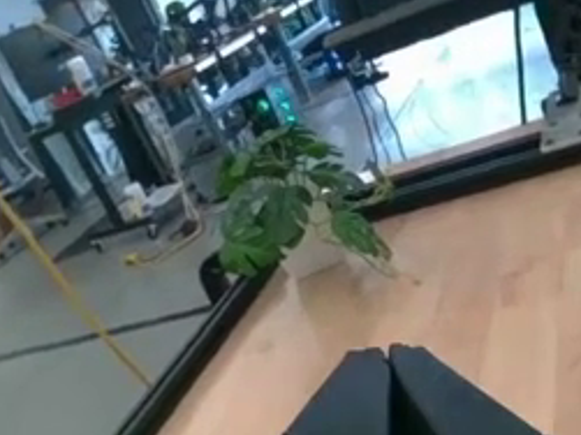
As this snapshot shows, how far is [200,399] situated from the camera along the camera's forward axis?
0.600 meters

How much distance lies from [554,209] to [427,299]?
0.485 ft

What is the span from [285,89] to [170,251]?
135.8 centimetres

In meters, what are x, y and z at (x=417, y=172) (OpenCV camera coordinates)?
(0.143, -0.050, 0.837)

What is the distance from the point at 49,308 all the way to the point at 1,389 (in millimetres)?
889

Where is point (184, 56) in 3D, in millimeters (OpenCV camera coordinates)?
(-712, -1076, 5075)

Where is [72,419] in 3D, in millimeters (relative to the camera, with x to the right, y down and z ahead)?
(-807, 754, 2784)

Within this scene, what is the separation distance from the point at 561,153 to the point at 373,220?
20.2cm

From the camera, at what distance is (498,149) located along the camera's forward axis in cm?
78.5

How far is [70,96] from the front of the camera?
5.111m

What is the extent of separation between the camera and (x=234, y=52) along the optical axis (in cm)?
490.7

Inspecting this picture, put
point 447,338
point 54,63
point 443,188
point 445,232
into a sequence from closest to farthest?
1. point 447,338
2. point 445,232
3. point 443,188
4. point 54,63

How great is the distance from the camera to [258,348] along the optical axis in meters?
0.639

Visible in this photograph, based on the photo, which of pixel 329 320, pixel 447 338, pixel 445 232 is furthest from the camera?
pixel 445 232

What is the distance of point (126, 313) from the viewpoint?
358.7cm

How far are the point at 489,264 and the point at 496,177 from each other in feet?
0.573

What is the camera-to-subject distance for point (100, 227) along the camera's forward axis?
5.001 meters

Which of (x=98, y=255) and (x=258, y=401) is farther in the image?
(x=98, y=255)

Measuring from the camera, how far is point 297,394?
1.776 ft

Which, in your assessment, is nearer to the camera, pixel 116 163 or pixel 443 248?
pixel 443 248

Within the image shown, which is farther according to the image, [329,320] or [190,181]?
[190,181]

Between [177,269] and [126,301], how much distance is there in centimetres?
30.8

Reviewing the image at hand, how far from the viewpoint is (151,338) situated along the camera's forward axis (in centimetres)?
324.5
